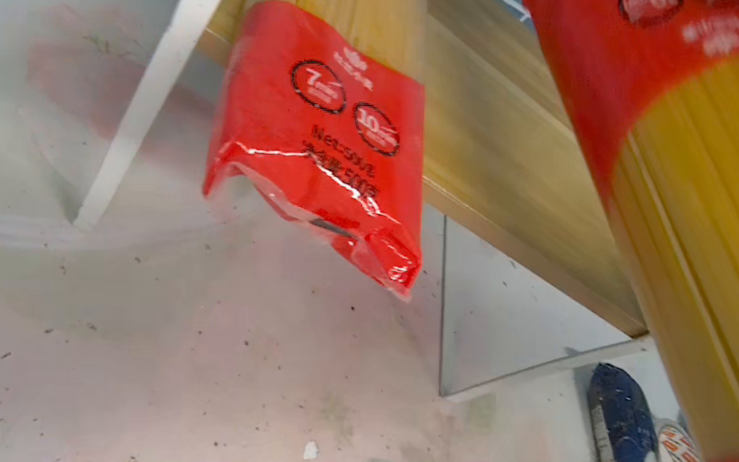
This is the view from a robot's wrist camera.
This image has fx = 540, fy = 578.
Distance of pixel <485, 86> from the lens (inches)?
12.5 inches

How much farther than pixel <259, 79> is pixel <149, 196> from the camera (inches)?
6.5 inches

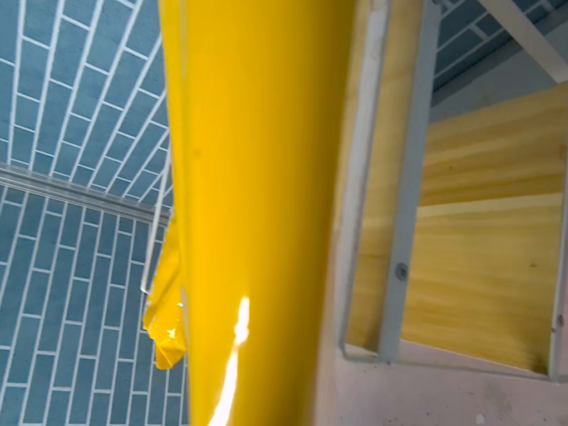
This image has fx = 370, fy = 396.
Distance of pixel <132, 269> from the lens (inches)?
33.1 inches

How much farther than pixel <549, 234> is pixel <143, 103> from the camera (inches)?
11.9 inches

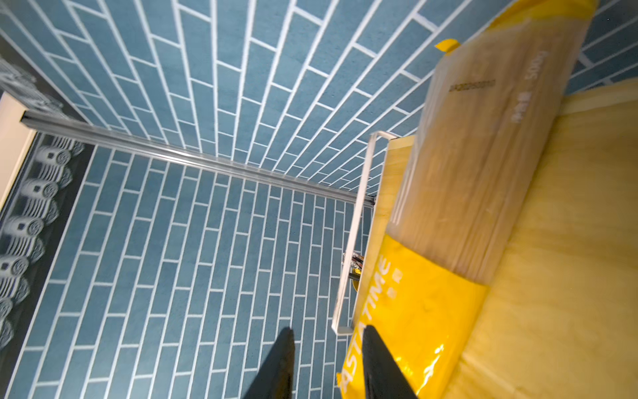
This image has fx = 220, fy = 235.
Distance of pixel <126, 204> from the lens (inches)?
22.0 inches

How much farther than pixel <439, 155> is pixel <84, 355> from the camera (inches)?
12.9 inches

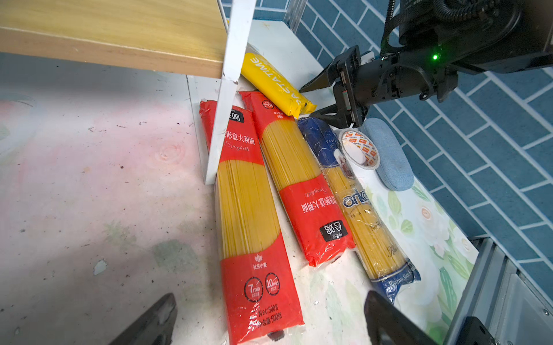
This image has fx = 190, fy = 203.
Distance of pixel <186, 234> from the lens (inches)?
8.7 inches

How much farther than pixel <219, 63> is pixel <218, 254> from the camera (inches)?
3.5 inches

